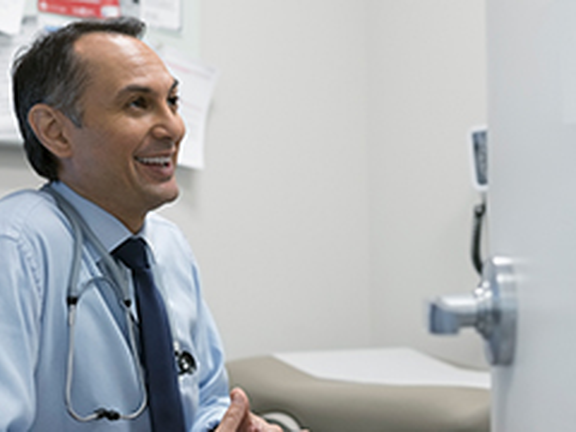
Query: Camera distance of the point at (80, 90) in feet? Number only.
Result: 6.3
Query: Depth to the stethoscope @ (118, 296), please. Answer in feet. Number only.
Result: 6.2
Query: Quick one: depth of the point at (121, 162) in feet? Number only.
Result: 6.4
